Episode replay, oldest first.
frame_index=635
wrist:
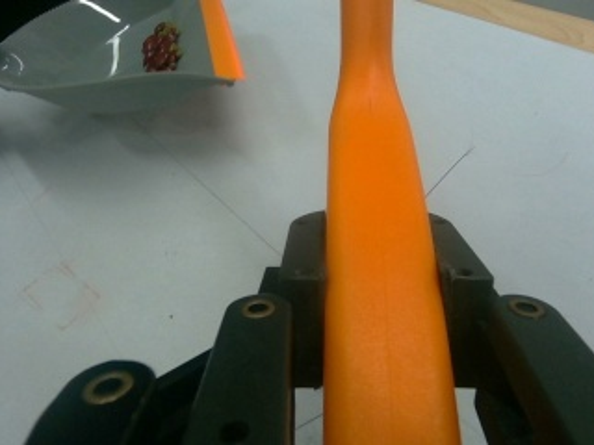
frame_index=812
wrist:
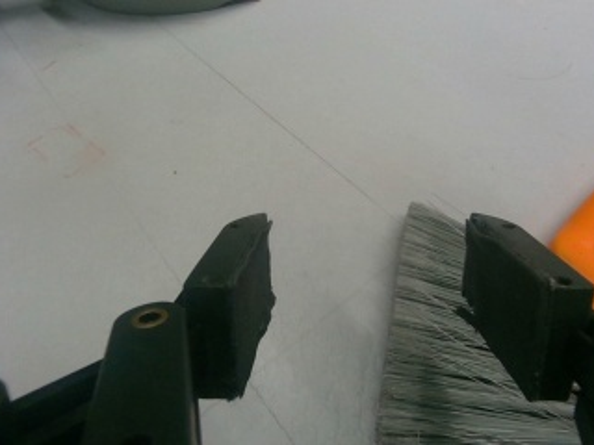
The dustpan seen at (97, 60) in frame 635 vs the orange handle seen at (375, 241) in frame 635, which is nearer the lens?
That's the orange handle.
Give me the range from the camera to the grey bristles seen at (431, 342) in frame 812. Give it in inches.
Maybe 5.9 in.
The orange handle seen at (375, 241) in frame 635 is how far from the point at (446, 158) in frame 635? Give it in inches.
The distance is about 7.6 in.
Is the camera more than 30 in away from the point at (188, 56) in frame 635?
no
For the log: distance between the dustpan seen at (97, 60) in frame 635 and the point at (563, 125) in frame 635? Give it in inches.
Looks like 13.8 in.
